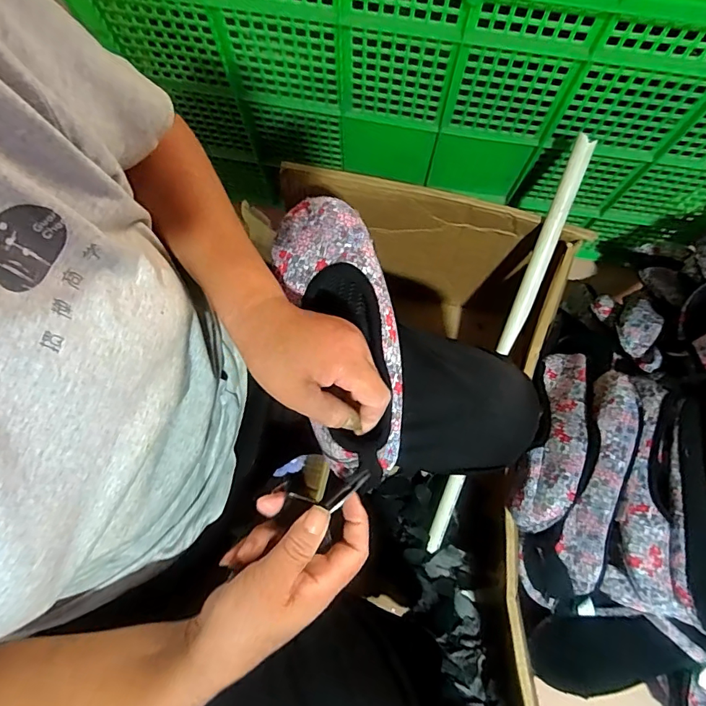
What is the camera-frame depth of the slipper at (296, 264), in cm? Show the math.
Edges: (314, 197), (383, 478)
True size across the line of sight ≈ 24.7 cm
Apparent size = sqrt((383 - 314)^2 + (478 - 197)^2) = 289 px
Focal length ≈ 460 px
Depth = focal length * true size / apparent size = 460 * 24.7 / 289 = 39.3 cm
